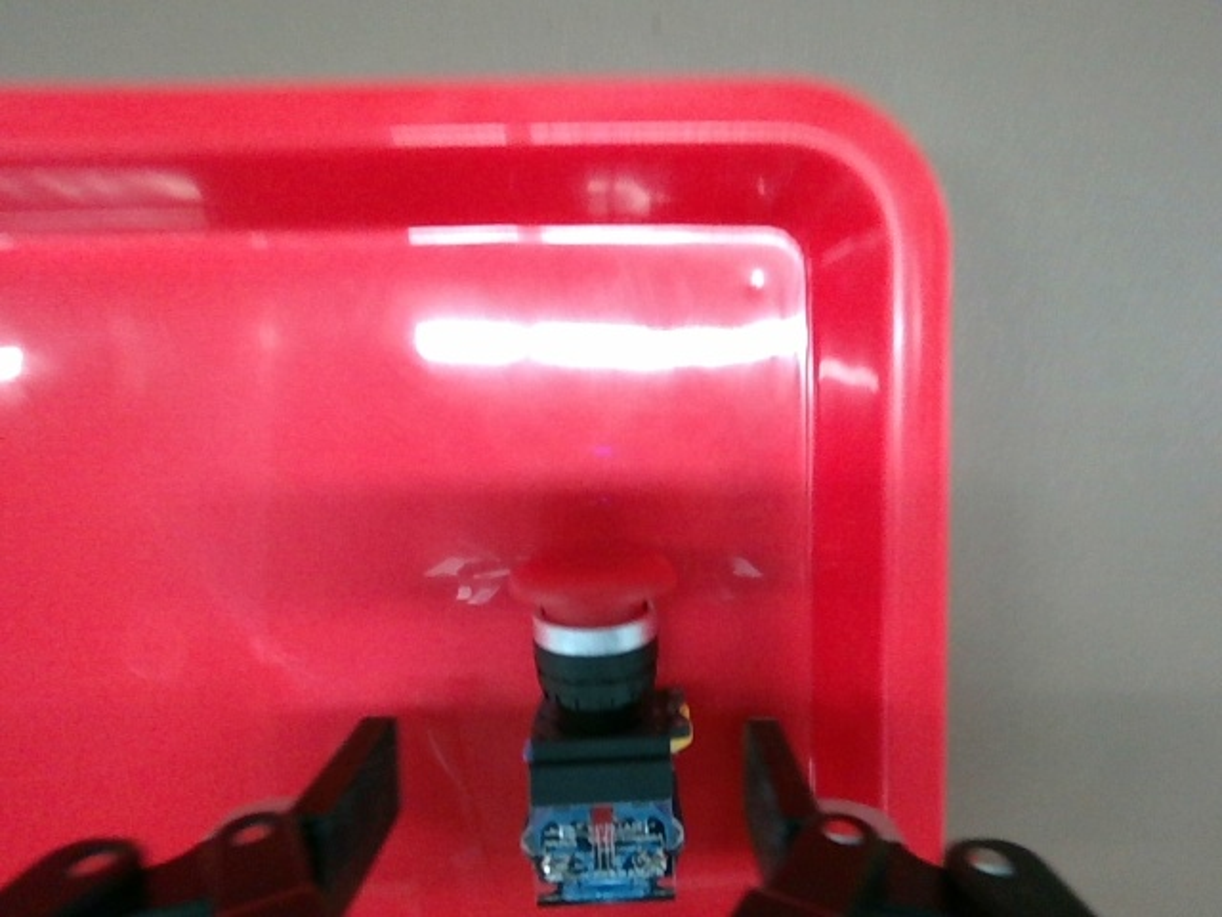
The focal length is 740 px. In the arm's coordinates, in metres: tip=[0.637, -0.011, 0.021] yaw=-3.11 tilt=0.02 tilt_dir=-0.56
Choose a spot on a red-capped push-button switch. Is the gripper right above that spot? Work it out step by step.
Red-capped push-button switch: pixel (596, 660)
Spot straight below the gripper: (570, 746)
Gap right in the picture ≈ 0.007 m
Gap up in the picture ≈ 0.020 m
Picture right, in the arm's axes = (cos(yaw), sin(yaw)) = (cos(-3.11), sin(-3.11)) = (-1.000, -0.032)
Picture up, in the arm's axes = (-sin(yaw), cos(yaw)) = (0.032, -1.000)
Move = gap right × picture right + gap up × picture up = 0.007 × (-1.000, -0.032) + 0.020 × (0.032, -1.000) = (-0.006, -0.020) m
Target = tip + move = (0.637, -0.011) + (-0.006, -0.020) = (0.631, -0.031) m
Distance to move = √((-0.006)² + (-0.020)²) = 0.021 m
Lined up (within 0.02 m)? 0.021 ≥ 0.02, so no
